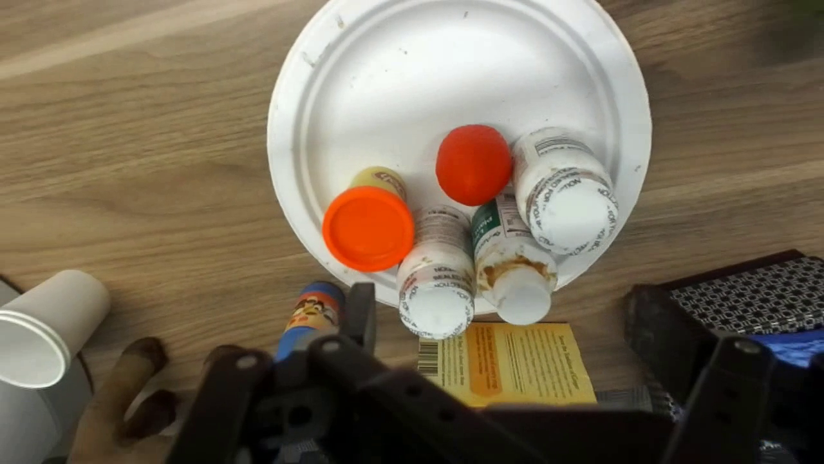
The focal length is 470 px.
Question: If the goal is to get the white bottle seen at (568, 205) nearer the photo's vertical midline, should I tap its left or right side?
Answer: right

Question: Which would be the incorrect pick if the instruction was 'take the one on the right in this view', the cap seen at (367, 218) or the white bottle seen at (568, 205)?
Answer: the cap

